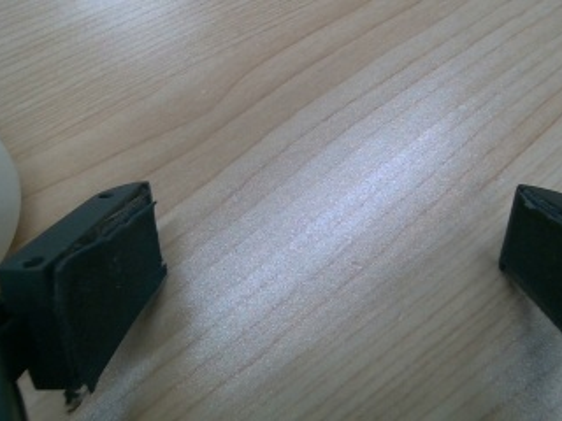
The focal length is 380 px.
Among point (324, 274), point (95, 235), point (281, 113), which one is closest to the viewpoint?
point (95, 235)

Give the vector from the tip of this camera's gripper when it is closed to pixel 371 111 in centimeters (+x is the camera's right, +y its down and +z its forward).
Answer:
(1.1, -3.3, 0.8)

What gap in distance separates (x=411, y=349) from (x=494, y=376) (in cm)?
2.0

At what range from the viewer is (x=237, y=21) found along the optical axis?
0.446 feet

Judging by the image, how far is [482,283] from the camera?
97mm

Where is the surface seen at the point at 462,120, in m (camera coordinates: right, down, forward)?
(0.057, -0.029, 0.117)

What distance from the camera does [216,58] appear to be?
0.129 m

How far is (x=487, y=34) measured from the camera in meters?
0.130

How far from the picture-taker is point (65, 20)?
138 millimetres

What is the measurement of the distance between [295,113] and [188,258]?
0.180 ft

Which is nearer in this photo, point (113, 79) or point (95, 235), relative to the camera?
point (95, 235)

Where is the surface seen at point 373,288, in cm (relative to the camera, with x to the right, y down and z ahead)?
(2.4, 2.0, 9.7)

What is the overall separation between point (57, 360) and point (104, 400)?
0.110ft

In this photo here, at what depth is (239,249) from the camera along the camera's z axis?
10.3cm

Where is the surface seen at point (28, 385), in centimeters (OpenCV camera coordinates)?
(-5.3, 3.7, 8.4)

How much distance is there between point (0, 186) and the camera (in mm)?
97

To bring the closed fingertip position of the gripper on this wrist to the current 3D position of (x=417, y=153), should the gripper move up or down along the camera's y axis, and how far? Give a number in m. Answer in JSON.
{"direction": "up", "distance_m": 0.019}

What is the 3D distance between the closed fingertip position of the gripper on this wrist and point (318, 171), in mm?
15

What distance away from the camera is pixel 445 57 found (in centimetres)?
12.7

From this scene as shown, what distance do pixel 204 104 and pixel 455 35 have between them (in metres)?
0.091

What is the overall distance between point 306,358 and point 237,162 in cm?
5.8

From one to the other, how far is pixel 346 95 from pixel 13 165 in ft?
0.320

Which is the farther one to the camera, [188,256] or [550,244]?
[188,256]

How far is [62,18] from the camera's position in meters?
0.139

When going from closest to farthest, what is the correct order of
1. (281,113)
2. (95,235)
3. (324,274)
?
(95,235)
(324,274)
(281,113)

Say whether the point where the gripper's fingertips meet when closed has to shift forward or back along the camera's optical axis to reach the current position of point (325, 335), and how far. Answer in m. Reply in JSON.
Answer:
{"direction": "back", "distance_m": 0.018}

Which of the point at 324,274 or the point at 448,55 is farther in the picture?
the point at 448,55
